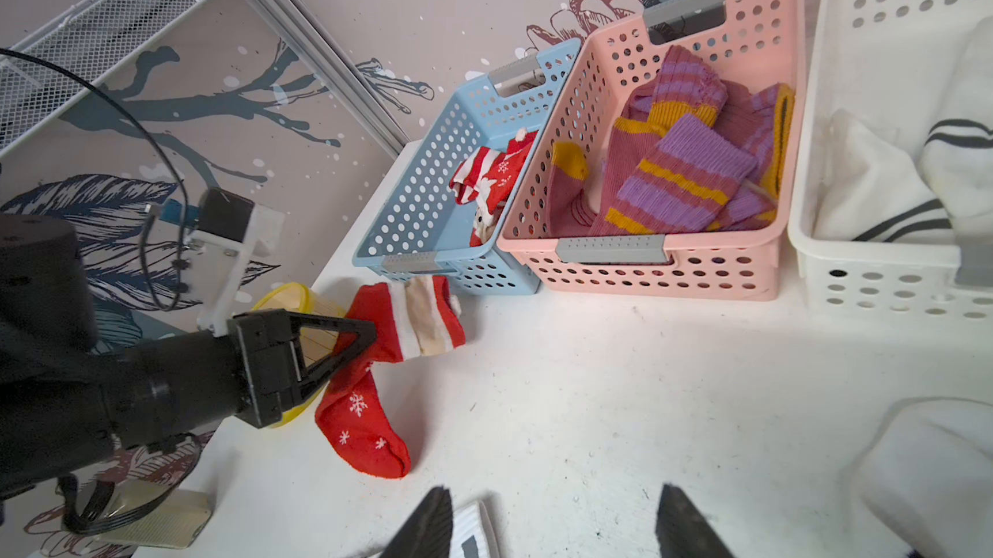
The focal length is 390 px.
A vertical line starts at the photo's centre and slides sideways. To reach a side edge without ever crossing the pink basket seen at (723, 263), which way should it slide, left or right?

left

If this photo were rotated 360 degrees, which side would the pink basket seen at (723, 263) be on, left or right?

right

